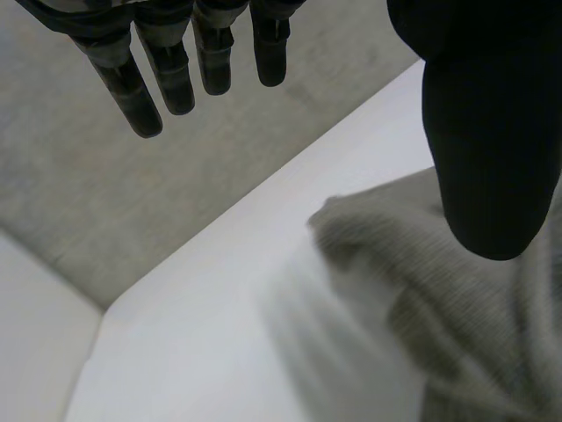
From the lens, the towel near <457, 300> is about 25.2 centimeters away.
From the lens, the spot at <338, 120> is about 74.7 centimeters away.
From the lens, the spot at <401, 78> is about 73.1 centimeters away.
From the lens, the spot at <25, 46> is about 55.3 centimeters away.
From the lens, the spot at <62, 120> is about 59.8 centimeters away.
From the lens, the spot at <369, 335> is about 27.5 centimeters away.
